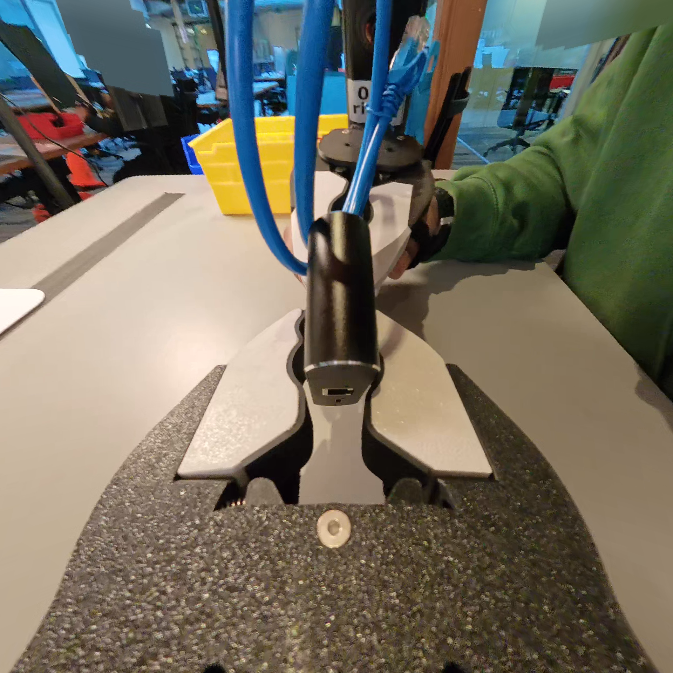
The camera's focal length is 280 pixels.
Of the brittle plug at x=409, y=69 and the surface at x=33, y=291, the one nearer the lens is the brittle plug at x=409, y=69.
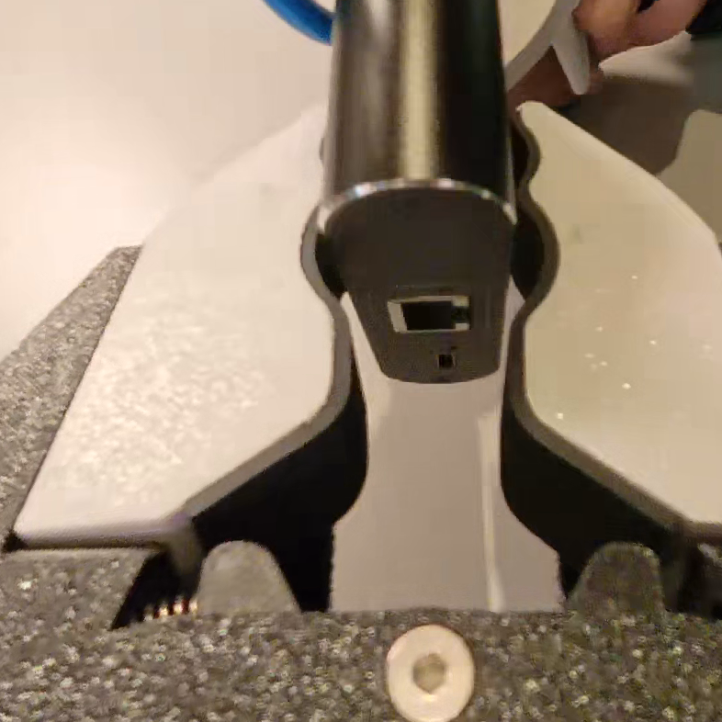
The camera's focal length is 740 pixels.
Of the slim black metal switch at x=418, y=53 and the surface at x=214, y=48, the one nearer the lens is the slim black metal switch at x=418, y=53.
